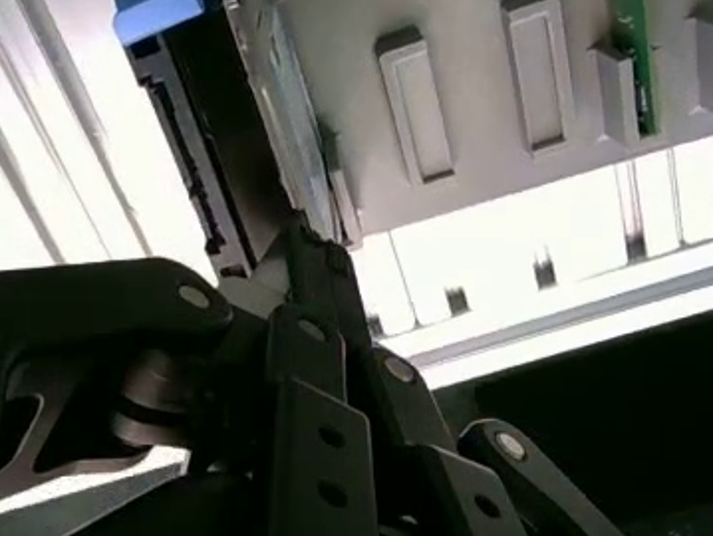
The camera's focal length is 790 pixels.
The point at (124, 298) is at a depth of 10.2 cm.
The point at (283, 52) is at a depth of 24.1 cm.
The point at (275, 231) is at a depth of 17.3 cm.
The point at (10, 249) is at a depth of 33.3 cm.
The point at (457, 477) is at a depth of 9.8 cm.
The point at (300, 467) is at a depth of 8.4 cm.
